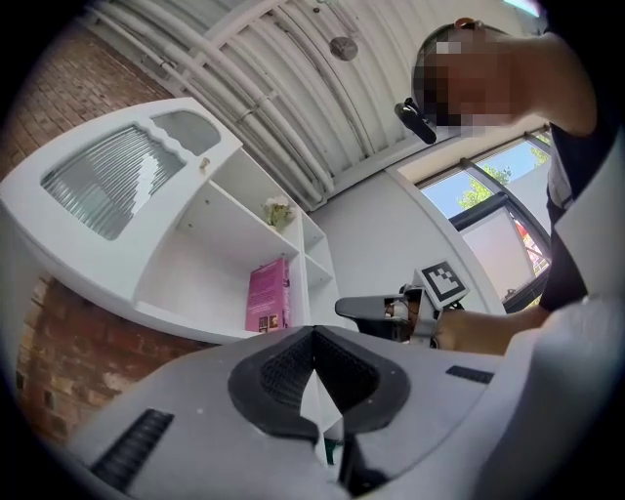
Question: Depth-wise, which is further back, the spot at pixel (x=216, y=305) or the spot at pixel (x=346, y=194)?
Answer: spot at pixel (x=346, y=194)

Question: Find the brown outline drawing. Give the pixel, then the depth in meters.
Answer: Not in this picture.

Question: The spot at pixel (x=241, y=331) and the spot at pixel (x=417, y=158): which one is nearer to the camera?
Answer: spot at pixel (x=241, y=331)

Question: The book is how far from the camera? (in meters) Digits only.
Answer: 0.45

